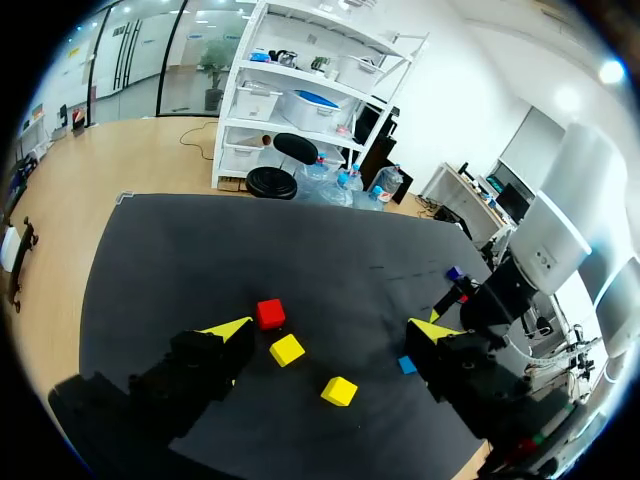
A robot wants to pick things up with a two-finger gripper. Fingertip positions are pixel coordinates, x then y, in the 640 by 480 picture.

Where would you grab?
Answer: [[267, 363], [300, 342]]

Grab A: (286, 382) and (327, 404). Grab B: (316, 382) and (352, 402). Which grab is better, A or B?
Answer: B

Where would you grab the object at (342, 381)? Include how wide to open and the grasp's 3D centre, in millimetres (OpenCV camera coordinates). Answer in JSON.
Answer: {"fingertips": [[315, 405], [352, 379]], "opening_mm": 65, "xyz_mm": [7, 193, 225]}

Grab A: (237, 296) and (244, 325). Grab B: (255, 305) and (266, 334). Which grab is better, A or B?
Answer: B

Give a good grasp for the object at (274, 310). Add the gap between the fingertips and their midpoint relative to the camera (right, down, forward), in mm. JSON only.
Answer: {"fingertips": [[249, 321], [286, 314]], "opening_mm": 54, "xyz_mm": [-82, 99, 263]}

